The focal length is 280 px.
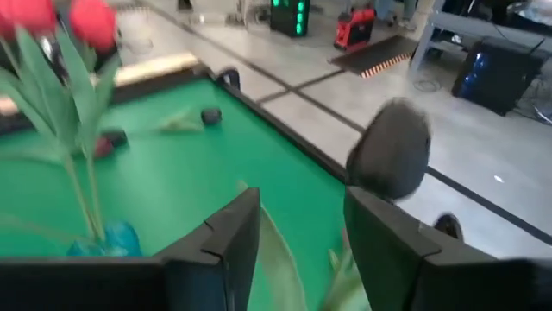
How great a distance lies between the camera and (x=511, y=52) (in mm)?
1961

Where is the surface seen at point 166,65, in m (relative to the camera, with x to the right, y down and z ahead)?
(-0.326, -0.268, 0.834)

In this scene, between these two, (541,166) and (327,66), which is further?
(327,66)

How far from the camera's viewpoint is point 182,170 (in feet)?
1.701

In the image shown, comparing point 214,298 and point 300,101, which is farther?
point 300,101

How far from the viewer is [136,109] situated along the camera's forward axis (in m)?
0.672

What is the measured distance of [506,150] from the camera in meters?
1.870

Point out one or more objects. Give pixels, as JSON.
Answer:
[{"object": "dark maroon tulip", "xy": [392, 155]}]

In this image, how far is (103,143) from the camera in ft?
1.715

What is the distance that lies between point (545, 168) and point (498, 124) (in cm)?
46.9

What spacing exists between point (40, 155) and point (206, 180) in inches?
12.86

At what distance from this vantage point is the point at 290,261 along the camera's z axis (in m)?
0.392

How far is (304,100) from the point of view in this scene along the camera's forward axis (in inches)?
89.85

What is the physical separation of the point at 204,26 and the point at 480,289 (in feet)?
13.156

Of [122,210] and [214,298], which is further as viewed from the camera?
[122,210]

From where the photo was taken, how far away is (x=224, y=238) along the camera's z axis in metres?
0.065

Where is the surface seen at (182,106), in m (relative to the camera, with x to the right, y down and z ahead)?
(-0.231, -0.119, 0.690)

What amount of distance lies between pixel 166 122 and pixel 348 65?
252.0 centimetres
